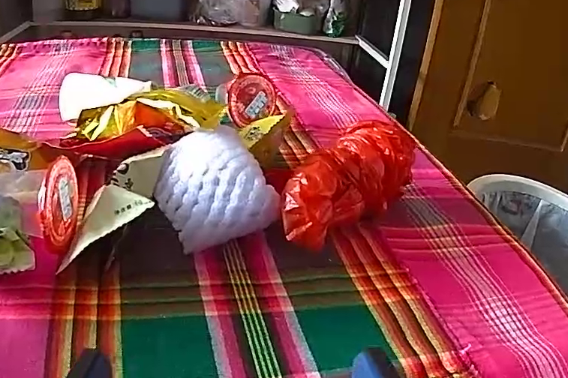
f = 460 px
Which direction, right or left, gets the red round lid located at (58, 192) over to the red plastic wrapper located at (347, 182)?
[a] right [b] left
[a]
Is the width of the red plastic wrapper under 60 mm?
[a] No [b] Yes
[b]
